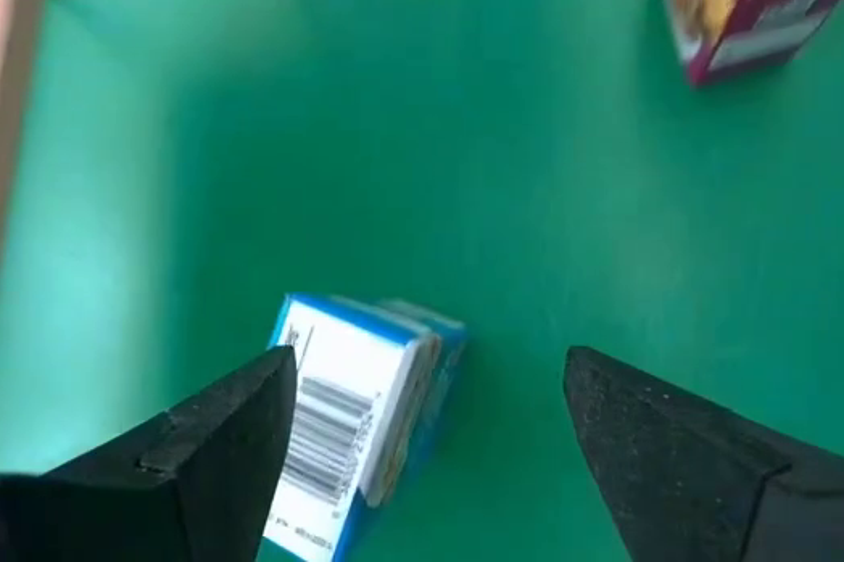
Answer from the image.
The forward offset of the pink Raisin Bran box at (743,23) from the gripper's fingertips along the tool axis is 0.116 m.
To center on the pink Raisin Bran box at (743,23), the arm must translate right.
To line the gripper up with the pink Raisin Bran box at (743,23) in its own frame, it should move 0.122 m to the right and 0.079 m up.
